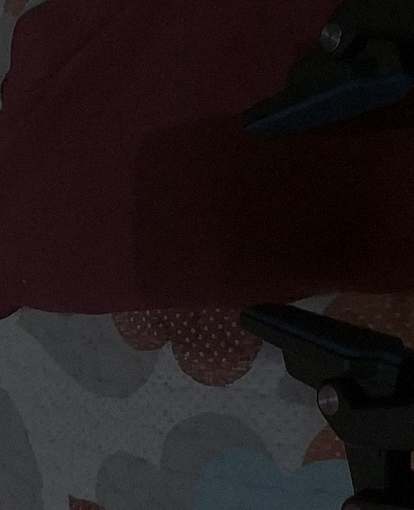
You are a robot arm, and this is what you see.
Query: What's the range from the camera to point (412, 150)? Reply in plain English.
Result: Judging by eye, point (412, 150) is 11.2 cm from the camera.
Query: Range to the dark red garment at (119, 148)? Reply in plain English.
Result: The distance from the camera to the dark red garment at (119, 148) is 15.9 cm.
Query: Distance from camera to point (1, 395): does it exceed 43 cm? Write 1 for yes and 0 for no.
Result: 0
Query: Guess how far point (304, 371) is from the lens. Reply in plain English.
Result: The depth of point (304, 371) is 9.3 cm.
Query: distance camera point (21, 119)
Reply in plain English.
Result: The distance from the camera to point (21, 119) is 19.0 cm.
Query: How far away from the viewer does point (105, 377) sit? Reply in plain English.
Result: The estimated depth of point (105, 377) from the camera is 21.6 cm.
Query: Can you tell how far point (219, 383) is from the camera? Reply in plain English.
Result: Judging by eye, point (219, 383) is 18.2 cm from the camera.
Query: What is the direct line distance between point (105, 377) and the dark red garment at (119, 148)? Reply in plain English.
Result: As the crow flies, point (105, 377) to the dark red garment at (119, 148) is 12.7 cm.
